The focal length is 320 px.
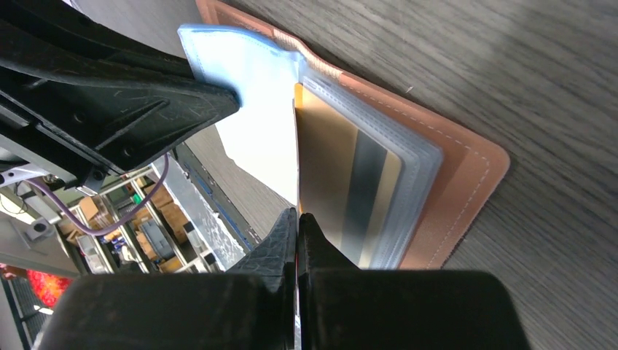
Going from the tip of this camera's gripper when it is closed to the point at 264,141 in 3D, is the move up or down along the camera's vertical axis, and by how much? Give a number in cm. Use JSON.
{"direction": "up", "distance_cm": 3.8}

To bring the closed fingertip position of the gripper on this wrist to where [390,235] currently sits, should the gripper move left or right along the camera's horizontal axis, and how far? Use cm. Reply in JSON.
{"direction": "right", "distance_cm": 3.8}

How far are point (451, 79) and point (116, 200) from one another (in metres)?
4.830

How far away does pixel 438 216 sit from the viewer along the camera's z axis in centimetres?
11.0

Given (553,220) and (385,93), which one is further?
(385,93)

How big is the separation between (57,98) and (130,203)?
467.9cm

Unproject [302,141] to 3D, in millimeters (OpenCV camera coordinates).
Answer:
(-1, -16, 137)

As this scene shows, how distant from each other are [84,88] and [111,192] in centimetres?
475.7

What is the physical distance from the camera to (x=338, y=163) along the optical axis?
0.126m

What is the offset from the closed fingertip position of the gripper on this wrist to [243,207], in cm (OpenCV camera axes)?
(-6.2, 1.2, 18.6)

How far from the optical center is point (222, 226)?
18.73 inches

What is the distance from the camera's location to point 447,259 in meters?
0.119

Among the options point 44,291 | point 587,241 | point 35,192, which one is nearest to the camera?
point 587,241

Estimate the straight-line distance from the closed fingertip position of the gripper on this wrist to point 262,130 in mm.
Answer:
51

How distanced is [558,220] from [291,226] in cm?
8.0

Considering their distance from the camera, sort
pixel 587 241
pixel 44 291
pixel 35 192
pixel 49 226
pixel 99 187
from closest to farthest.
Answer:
pixel 587 241, pixel 99 187, pixel 35 192, pixel 49 226, pixel 44 291

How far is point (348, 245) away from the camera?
0.516 feet

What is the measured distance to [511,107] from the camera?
7.4 cm

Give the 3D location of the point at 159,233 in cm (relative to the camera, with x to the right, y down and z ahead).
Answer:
(-175.1, 65.7, 376.6)

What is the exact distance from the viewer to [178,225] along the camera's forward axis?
3913 millimetres

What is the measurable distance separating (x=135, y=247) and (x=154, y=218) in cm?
41.1

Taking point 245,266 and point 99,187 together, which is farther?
point 99,187

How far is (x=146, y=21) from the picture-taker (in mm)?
277

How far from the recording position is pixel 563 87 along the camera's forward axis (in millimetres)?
64

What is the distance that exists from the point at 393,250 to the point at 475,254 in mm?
35

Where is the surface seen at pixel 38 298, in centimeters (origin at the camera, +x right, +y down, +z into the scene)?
(-256.4, 115.2, 300.4)

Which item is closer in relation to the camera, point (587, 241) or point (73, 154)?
point (587, 241)
